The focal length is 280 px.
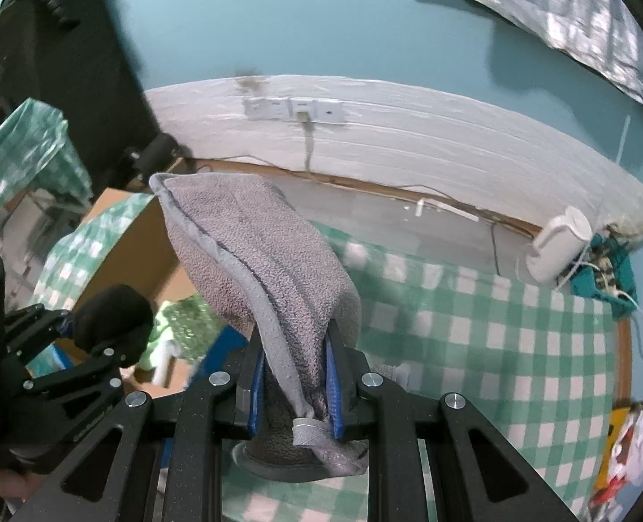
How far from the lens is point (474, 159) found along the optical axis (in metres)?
0.70

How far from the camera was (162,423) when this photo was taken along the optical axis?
59 mm

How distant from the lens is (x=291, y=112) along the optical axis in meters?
0.78

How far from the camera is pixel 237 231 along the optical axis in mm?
130

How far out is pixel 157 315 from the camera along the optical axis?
1.136 feet

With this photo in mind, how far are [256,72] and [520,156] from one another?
0.83 metres

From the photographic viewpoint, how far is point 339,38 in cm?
53.1

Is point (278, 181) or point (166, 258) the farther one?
point (278, 181)

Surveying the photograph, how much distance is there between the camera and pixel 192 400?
6.4 cm

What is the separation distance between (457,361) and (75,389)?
37.9 centimetres

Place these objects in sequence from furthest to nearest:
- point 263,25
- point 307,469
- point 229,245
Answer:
1. point 263,25
2. point 229,245
3. point 307,469

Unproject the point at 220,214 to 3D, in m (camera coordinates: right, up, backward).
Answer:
(-0.052, 0.024, -0.136)

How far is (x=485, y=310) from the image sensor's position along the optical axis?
13.01 inches

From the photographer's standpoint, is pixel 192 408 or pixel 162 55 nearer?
pixel 192 408

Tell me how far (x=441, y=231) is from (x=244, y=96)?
78.3 cm

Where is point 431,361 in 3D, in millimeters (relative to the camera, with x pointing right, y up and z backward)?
(140, -125, -311)

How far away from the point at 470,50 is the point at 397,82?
223 mm

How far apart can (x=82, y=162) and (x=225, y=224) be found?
1.03 meters

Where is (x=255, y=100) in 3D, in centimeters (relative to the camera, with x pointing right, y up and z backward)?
(-20.5, 52.1, -77.3)

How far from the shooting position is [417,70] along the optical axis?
54.5 cm

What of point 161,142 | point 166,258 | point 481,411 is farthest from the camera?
point 161,142

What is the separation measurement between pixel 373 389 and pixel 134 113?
4.061 feet
